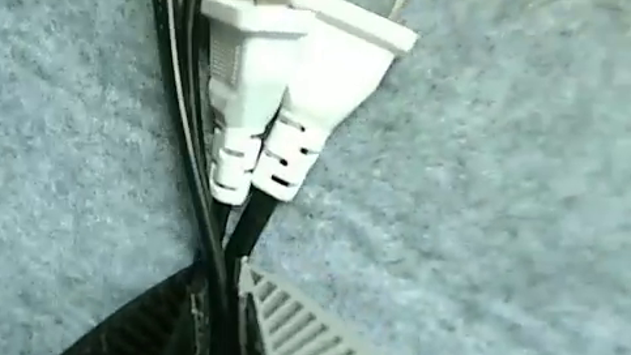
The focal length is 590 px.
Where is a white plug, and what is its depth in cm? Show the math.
Pixel: (352, 45)
Endpoints: (275, 196), (358, 7)
Size in the image = √((358 - 275)² + (196 - 7)²) = 206 px
Actual size ≈ 3.6 cm
Depth = focal length · actual size / size in the image = 590 · 3.6 / 206 = 10.3 cm
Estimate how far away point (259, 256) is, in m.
0.112
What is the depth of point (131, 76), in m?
0.110
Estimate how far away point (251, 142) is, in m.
0.107
